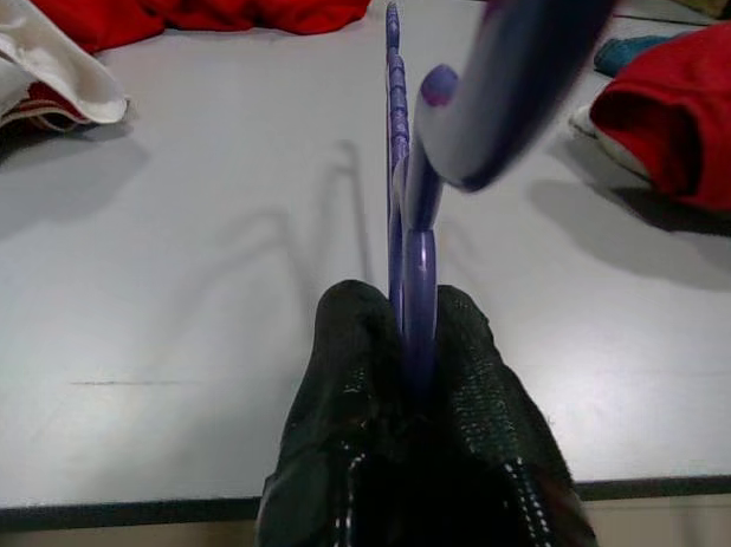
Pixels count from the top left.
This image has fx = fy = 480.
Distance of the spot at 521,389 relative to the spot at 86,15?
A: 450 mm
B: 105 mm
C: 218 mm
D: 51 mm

A: 450 mm

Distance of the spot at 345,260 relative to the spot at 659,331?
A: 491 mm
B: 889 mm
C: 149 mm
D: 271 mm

C: 149 mm

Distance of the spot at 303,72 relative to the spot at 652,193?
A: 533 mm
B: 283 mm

B: 283 mm

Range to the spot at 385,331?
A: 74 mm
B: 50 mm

A: 74 mm

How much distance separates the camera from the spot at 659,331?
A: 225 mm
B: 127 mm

A: 225 mm

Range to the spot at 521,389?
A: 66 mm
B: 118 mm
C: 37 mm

A: 66 mm

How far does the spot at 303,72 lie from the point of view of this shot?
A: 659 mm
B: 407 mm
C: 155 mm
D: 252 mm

B: 407 mm

